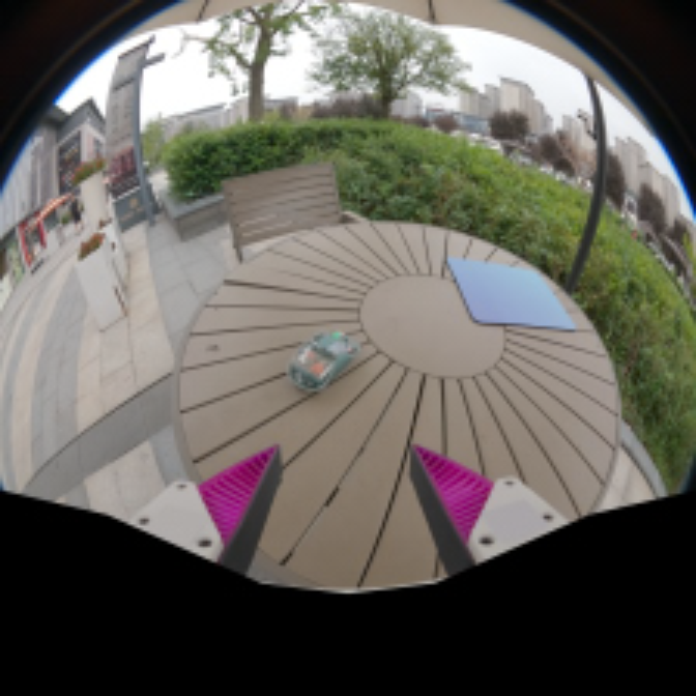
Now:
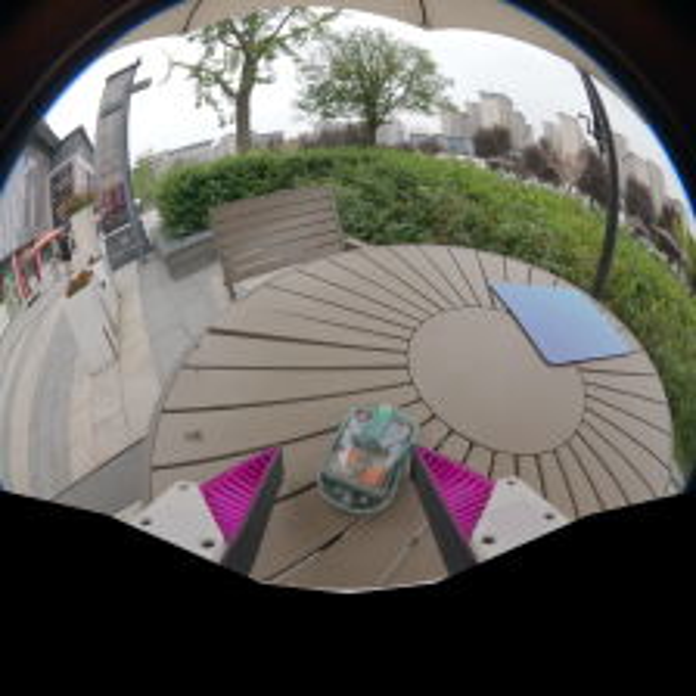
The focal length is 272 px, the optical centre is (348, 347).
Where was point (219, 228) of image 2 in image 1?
[228, 198]
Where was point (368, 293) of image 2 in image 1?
[344, 260]
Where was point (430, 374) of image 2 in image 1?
[374, 317]
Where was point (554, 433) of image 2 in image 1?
[463, 367]
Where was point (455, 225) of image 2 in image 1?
[452, 203]
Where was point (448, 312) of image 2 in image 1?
[403, 277]
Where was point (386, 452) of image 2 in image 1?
[331, 357]
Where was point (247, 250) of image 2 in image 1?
[254, 217]
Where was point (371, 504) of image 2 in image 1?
[314, 386]
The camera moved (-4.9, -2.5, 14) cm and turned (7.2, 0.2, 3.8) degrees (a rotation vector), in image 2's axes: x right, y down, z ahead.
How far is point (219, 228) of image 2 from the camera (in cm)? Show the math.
Same point in image 1: (228, 198)
Lens distortion: too large to triangulate
Depth by eye ~ 79.8 cm
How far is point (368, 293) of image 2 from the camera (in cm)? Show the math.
Same point in image 1: (344, 260)
Lens distortion: small
With the camera's turn undone = (344, 260) rotated by (-7.2, -0.2, -3.8) degrees = (339, 297)
Parallax in x = 339 - 368 = -29 px
Pixels from centre = 339 - 348 = -9 px
Depth = (focal length * move right - pixels from centre * move ahead) / parallax = (272 * (-4.9) - (-9) * 14) / (-29) = (-1332.8 - (-126)) / (-29) = -1206.8 / (-29) = 41.6 cm
